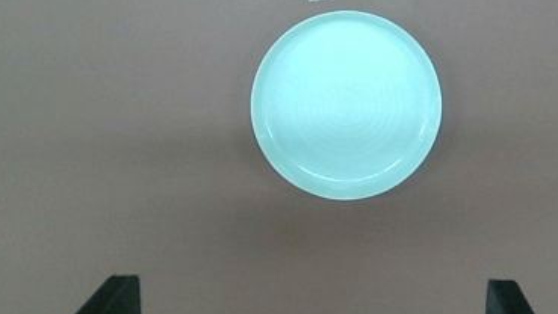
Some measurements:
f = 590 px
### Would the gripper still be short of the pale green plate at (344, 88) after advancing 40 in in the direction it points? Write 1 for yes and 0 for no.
0

